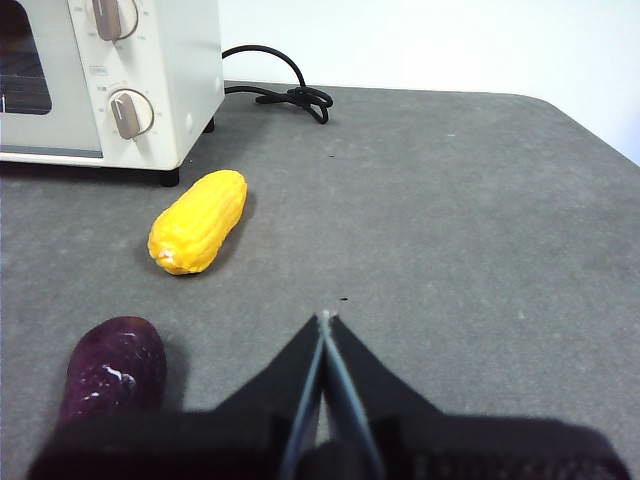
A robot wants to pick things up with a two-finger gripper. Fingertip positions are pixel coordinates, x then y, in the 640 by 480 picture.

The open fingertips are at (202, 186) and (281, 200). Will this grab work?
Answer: No

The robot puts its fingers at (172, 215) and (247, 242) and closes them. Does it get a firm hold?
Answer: Yes

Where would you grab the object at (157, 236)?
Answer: [[142, 240], [246, 246]]

